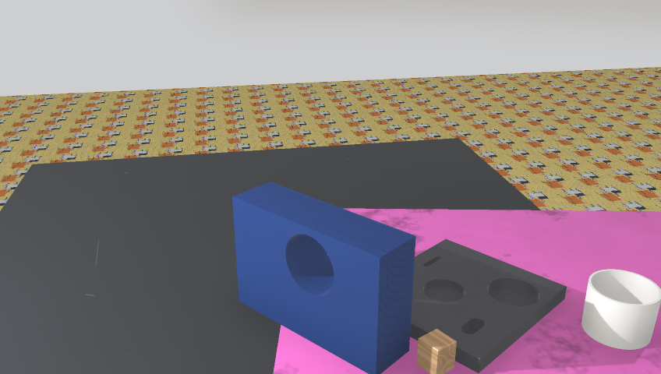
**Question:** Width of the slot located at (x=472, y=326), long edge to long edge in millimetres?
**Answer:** approximately 12 mm

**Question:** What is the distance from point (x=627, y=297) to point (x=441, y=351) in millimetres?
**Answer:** approximately 179 mm

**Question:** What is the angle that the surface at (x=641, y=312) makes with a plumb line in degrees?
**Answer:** approximately 0 degrees

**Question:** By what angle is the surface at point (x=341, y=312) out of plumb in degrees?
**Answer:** approximately 0 degrees

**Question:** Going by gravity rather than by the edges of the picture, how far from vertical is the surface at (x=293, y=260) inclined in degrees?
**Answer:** approximately 19 degrees

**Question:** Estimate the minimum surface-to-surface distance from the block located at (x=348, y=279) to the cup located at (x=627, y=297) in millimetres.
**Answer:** approximately 142 mm

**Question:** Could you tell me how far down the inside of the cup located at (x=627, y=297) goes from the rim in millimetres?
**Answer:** approximately 36 mm

